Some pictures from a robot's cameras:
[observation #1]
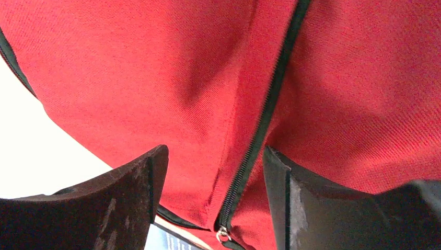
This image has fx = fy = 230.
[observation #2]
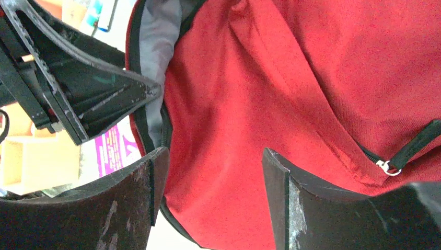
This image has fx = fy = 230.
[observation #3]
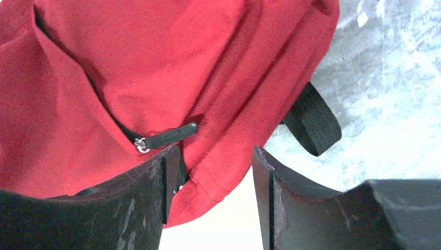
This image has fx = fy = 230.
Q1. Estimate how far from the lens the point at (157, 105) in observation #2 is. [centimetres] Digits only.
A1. 22

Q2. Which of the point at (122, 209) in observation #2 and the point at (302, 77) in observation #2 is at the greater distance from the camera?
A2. point at (302, 77) in observation #2

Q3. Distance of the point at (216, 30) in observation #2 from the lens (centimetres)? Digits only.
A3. 27

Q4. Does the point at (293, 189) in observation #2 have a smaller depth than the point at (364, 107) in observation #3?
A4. Yes

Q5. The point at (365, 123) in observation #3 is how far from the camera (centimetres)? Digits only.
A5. 20

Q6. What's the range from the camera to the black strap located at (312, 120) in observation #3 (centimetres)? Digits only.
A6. 18

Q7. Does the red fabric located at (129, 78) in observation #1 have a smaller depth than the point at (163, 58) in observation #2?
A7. Yes

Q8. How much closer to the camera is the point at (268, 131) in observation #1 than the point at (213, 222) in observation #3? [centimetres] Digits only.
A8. 13

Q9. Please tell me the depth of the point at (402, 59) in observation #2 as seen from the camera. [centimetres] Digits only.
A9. 17

